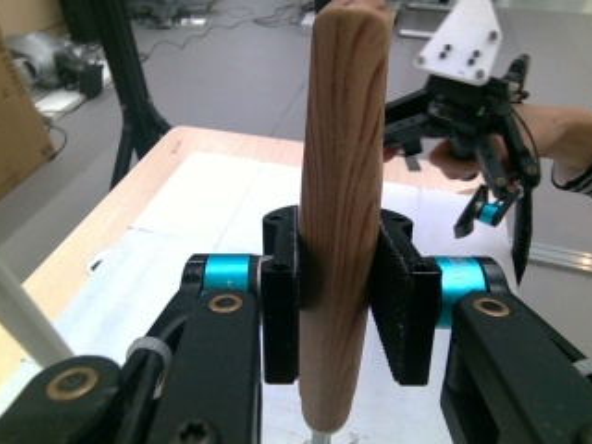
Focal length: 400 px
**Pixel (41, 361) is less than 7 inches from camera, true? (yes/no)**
No

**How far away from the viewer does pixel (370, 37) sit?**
7.1 centimeters

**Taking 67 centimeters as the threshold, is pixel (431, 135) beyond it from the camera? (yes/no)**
No

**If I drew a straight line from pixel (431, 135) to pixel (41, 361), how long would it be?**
33.2 centimeters

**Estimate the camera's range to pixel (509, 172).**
30.4 centimeters

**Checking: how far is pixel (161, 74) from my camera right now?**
238.3 centimeters

